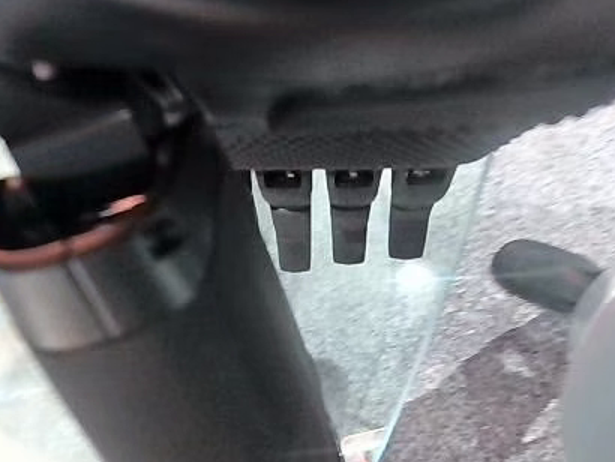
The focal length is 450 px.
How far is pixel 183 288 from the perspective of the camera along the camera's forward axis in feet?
0.197

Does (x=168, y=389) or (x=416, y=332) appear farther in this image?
(x=416, y=332)

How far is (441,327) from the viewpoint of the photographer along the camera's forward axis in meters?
0.601

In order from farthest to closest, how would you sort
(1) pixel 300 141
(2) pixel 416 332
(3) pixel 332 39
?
1. (2) pixel 416 332
2. (1) pixel 300 141
3. (3) pixel 332 39

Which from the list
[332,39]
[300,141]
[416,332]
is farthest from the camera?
[416,332]

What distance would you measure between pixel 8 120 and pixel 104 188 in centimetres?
1.3

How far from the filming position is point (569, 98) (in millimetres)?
63

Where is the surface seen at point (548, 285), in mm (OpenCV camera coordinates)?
(292, 67, 544)

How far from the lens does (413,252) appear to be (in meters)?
0.163

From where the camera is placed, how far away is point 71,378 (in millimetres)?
63

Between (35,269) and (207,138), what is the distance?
2.8cm

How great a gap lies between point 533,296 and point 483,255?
0.257ft

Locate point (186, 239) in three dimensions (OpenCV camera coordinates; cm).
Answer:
(-1.6, 0.1, 6.0)

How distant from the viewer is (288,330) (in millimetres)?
76

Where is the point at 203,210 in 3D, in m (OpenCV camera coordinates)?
(-0.014, -0.003, 0.062)

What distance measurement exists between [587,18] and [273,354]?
59 millimetres

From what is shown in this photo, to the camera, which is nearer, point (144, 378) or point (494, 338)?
point (144, 378)

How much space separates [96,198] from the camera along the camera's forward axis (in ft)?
0.202

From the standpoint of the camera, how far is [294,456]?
0.255 ft

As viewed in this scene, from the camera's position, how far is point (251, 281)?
2.67 inches

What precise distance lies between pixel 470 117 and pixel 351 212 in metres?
0.080

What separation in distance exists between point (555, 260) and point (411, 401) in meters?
0.261

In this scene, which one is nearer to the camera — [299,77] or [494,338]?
[299,77]
